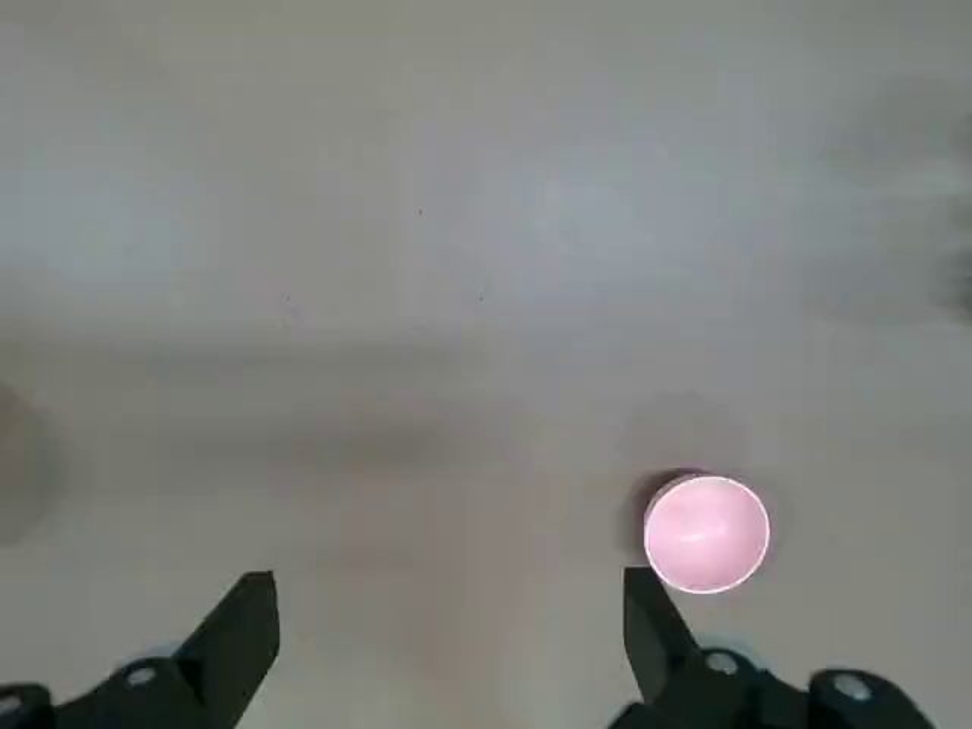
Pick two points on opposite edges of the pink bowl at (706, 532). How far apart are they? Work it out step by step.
Actual size ≈ 12.4 cm
Edges: (706, 476), (706, 593)
Size in pixels = 593 − 476 = 117 px
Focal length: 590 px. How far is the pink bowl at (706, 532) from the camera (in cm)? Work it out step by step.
Depth = focal length × actual size / size in pixels = 590 × 12.4 / 117 = 62.5 cm
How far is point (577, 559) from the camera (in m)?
0.626
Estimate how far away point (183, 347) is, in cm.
59.0
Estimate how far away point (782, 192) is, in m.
0.564
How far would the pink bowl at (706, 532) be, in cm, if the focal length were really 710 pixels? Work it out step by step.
Depth = focal length × actual size / size in pixels = 710 × 12.4 / 117 = 75.2 cm
